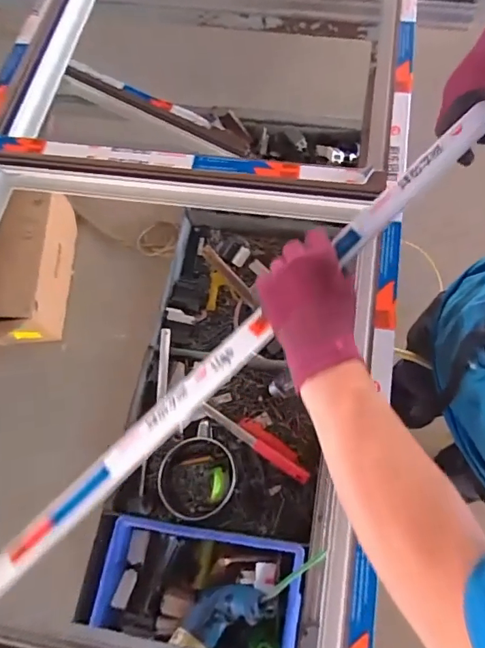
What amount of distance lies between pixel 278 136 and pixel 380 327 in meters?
0.81

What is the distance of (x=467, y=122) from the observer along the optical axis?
1.529ft

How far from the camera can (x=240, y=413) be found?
0.99m

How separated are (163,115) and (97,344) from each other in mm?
840

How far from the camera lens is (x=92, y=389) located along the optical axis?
1505 mm

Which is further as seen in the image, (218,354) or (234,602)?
(234,602)

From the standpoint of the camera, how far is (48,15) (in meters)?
0.83

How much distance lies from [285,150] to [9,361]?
1.06 m

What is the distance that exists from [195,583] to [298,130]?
3.417 ft

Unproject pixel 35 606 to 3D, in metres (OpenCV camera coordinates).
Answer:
(-0.486, 0.676, 1.196)

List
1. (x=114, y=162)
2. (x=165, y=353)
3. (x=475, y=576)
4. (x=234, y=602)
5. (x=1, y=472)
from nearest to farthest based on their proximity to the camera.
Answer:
(x=475, y=576) → (x=114, y=162) → (x=234, y=602) → (x=165, y=353) → (x=1, y=472)

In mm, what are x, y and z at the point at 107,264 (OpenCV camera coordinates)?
(-467, -217, 1722)

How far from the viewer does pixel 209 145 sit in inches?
45.01

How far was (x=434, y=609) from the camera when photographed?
0.31 metres

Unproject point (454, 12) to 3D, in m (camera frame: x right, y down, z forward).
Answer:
(0.461, -0.671, 0.938)

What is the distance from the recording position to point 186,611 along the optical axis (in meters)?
0.84

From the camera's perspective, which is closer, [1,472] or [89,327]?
[1,472]

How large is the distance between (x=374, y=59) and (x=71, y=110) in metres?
0.80

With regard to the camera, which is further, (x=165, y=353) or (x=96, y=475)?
(x=165, y=353)

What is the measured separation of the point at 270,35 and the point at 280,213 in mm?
638

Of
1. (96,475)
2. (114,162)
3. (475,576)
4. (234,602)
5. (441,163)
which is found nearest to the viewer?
(475,576)

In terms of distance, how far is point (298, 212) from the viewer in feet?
2.26

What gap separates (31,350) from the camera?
5.271ft
